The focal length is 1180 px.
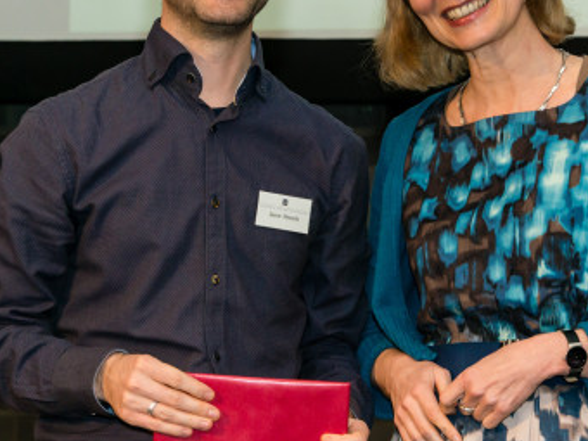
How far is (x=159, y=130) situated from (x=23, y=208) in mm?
244

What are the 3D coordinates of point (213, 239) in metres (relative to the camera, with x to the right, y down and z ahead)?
(-0.12, 0.03, 1.85)

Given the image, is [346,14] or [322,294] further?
[346,14]

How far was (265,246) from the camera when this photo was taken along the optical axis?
1897 millimetres

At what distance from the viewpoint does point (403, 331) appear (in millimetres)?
1902

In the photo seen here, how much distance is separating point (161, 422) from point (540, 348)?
532 mm

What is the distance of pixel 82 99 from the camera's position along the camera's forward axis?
6.25ft

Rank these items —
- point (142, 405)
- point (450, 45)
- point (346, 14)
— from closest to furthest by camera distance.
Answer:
point (142, 405), point (450, 45), point (346, 14)

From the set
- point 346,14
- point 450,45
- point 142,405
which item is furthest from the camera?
point 346,14

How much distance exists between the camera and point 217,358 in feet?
5.99

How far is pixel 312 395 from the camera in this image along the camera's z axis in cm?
164

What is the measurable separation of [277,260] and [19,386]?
0.44 metres

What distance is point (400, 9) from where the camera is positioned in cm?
206

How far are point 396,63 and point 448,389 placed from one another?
0.66 m

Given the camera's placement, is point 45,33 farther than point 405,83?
Yes

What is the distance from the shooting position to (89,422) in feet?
5.90

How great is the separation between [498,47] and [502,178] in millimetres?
233

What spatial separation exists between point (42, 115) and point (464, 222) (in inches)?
26.7

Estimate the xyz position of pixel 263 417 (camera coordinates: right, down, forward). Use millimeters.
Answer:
(-40, 267, 1627)

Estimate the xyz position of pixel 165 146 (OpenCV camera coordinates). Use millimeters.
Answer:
(-203, -118, 1884)

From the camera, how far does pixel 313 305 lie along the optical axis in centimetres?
201

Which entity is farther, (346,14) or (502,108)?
(346,14)

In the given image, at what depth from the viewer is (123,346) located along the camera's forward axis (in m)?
1.81
